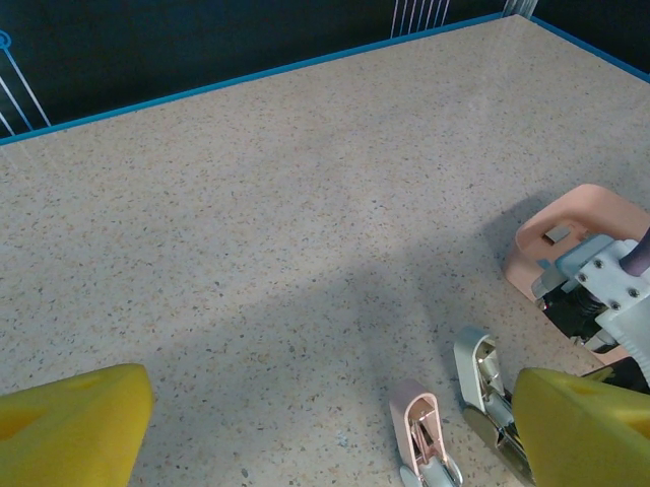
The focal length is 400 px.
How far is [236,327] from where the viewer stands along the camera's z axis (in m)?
0.302

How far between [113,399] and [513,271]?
31.9 centimetres

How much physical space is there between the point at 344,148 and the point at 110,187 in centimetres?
24.4

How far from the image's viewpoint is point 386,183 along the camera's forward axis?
40.9 centimetres

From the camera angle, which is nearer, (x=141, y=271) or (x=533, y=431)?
(x=533, y=431)

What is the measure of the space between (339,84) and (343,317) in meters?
0.339

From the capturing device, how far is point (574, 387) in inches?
3.05

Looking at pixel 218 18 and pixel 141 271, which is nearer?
pixel 141 271

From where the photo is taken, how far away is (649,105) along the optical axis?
20.97 inches

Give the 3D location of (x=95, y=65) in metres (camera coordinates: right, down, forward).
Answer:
(-0.258, -0.200, 0.440)

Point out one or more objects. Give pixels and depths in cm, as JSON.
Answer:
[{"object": "tray", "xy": [609, 208], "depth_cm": 35.9}]

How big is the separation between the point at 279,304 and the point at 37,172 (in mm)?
288

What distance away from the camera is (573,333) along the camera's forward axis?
16.4cm

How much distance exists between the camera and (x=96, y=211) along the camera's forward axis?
36.4 cm

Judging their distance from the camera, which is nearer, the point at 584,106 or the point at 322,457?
the point at 322,457

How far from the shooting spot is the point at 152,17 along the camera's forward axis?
43.7 cm

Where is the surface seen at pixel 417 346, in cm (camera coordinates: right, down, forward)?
(7.1, 7.9, 30.1)

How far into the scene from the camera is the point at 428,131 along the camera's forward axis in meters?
0.468
